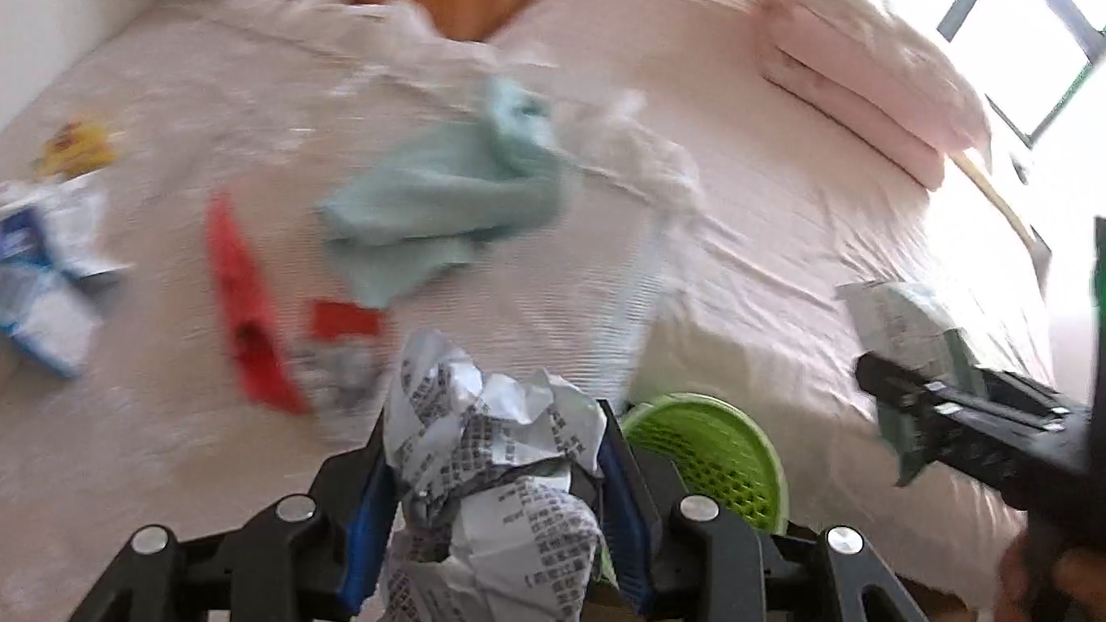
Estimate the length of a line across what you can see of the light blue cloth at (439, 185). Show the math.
True span ≈ 7.6 cm
Edges: (412, 140), (478, 248)
Span in pixels = √((478 - 412)² + (248 - 140)²) = 127 px
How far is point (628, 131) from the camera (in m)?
0.348
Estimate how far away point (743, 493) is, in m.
0.584
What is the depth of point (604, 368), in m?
0.272
